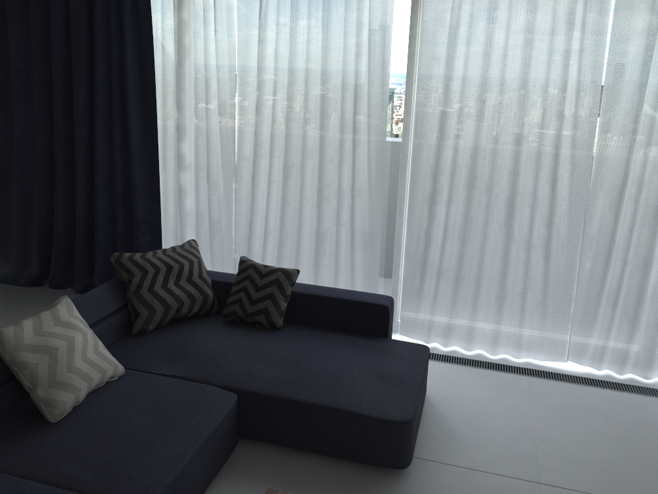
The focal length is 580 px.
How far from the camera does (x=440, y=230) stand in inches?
155

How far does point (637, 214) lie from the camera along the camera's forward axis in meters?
3.56

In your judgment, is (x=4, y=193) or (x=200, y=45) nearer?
(x=200, y=45)

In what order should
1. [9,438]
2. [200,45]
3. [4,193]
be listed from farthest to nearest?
[4,193] → [200,45] → [9,438]

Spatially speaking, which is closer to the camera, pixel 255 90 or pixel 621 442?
pixel 621 442

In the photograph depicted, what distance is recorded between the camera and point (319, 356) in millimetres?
3223

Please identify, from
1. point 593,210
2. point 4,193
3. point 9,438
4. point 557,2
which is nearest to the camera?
point 9,438

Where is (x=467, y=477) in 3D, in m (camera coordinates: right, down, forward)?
(0.65, 1.08, 2.85)

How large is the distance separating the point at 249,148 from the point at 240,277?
3.49 feet

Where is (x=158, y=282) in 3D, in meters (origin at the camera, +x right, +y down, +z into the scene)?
(-1.01, 0.21, 3.46)

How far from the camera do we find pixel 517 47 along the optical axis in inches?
138

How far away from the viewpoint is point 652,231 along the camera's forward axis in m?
3.54

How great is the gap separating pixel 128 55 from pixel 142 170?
2.77 ft

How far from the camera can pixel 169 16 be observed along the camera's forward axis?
4.09 meters

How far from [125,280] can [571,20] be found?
3025mm

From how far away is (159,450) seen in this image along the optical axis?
244cm

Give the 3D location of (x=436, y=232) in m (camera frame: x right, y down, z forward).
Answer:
(0.73, -0.10, 3.94)

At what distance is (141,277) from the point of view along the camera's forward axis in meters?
3.42

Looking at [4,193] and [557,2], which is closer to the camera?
[557,2]

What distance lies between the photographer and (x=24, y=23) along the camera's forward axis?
4.31m

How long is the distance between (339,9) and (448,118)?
104 centimetres

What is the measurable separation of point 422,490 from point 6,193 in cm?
401

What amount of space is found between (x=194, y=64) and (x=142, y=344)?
2021 millimetres
